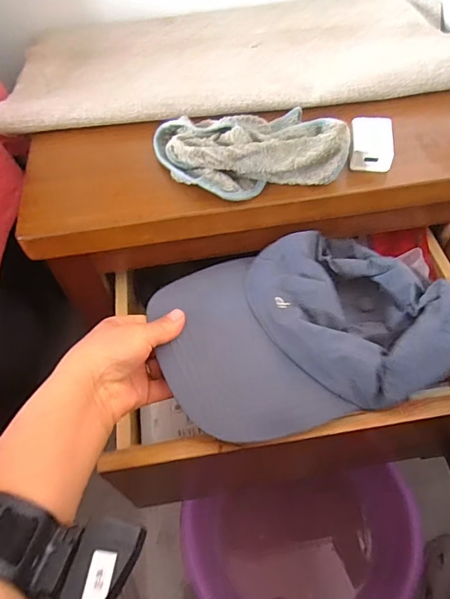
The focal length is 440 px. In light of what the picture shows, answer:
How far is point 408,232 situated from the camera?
48.2 centimetres

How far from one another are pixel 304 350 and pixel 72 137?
0.312 m

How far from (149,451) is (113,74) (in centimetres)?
40.8

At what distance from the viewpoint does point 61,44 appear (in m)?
0.545

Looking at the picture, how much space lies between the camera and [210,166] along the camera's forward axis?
0.371m

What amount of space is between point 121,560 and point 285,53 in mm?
509

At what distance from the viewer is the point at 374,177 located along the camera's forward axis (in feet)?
1.299

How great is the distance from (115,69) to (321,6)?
10.81 inches

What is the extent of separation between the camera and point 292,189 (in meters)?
0.393

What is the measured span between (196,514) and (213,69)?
540mm

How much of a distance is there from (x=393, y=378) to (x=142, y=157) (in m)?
0.298

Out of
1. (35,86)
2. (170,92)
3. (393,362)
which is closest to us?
(393,362)

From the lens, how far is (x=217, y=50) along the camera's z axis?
52.1 cm

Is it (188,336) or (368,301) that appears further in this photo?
(368,301)

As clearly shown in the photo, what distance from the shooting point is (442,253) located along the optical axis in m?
0.462

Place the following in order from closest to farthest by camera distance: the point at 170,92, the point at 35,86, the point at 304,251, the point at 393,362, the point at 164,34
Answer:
the point at 393,362
the point at 304,251
the point at 170,92
the point at 35,86
the point at 164,34

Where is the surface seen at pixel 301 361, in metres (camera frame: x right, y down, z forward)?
(0.058, 0.047, 0.335)

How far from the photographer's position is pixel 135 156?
427 millimetres

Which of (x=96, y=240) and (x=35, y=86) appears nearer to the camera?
(x=96, y=240)

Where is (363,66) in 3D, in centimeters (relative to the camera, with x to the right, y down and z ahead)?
(14.1, -23.8, 45.4)

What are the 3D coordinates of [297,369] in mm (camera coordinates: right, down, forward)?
(55, 53, 335)

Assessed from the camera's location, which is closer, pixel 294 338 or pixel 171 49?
pixel 294 338

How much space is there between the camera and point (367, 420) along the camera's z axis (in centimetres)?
34.3
